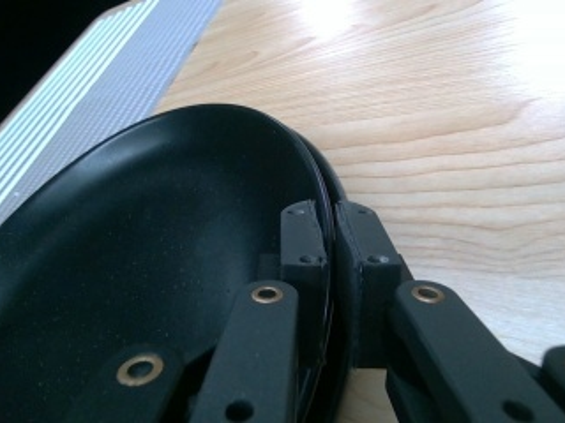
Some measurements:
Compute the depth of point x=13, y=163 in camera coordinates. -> 41.4 cm
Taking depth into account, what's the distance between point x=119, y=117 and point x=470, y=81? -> 29.6 cm
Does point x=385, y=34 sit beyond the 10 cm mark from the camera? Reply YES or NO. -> YES
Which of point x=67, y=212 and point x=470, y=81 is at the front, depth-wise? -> Point x=470, y=81
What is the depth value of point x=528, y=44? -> 18.0 cm
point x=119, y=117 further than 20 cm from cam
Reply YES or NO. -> YES
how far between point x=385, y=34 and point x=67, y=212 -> 22.0 cm
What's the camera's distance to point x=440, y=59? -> 20.3 cm
